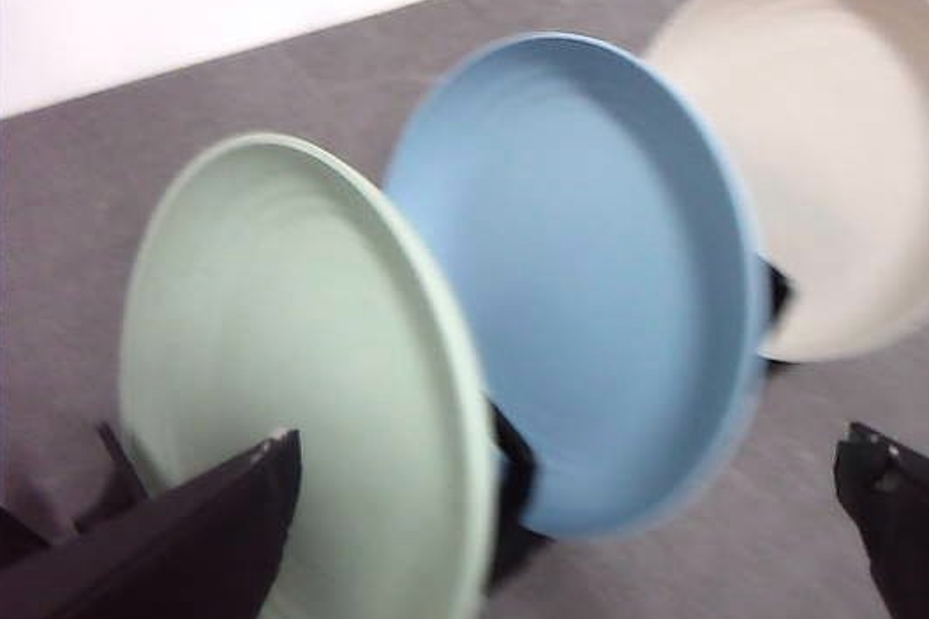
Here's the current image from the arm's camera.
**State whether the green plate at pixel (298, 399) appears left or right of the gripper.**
left

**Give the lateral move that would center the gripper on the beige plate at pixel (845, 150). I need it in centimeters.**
right 14.0 centimeters

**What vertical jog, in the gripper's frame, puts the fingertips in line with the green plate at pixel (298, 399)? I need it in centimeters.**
down 6.9 centimeters

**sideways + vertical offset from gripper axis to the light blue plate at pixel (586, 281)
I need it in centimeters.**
right 0.4 centimeters, down 4.4 centimeters

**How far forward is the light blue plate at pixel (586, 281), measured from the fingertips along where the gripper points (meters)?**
0.216 meters

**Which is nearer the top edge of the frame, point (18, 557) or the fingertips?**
the fingertips

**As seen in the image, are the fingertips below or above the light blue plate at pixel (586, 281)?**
below

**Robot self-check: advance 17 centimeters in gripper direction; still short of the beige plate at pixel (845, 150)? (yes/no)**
yes

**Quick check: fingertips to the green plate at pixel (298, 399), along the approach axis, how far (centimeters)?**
15.6 centimeters

